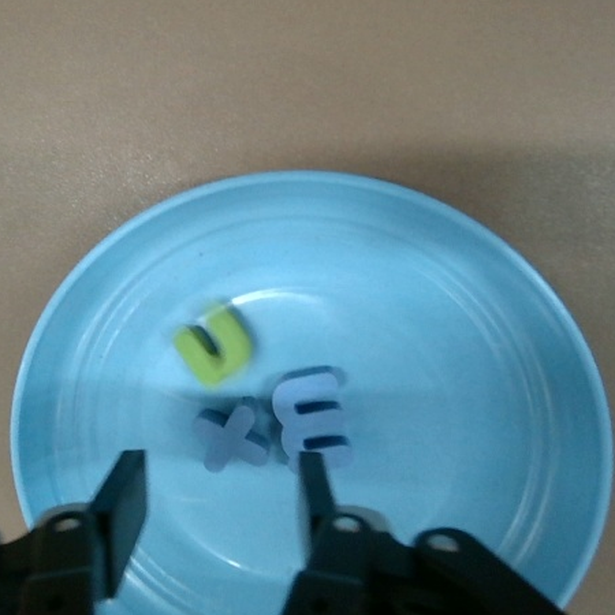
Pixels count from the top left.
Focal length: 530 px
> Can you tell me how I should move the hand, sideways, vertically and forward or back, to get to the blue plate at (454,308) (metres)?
About 0.076 m to the right, 0.058 m up and 0.014 m forward.
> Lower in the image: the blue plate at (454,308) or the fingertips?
The fingertips are lower in the image.
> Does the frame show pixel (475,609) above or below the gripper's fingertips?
In the frame, pixel (475,609) is below the gripper's fingertips.
